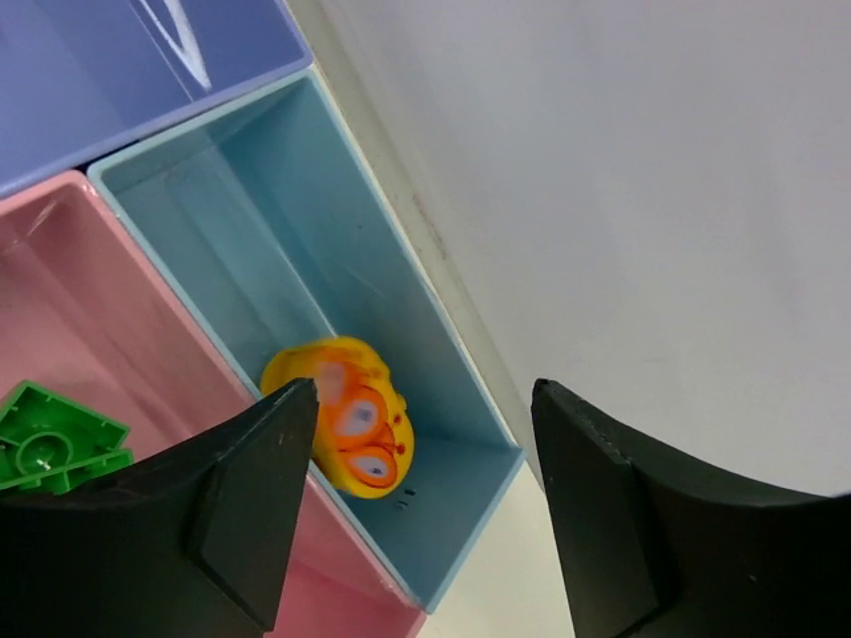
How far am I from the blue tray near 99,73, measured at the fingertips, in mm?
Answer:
155
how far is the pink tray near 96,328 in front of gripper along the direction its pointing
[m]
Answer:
0.027
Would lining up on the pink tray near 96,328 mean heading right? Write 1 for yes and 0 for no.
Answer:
0
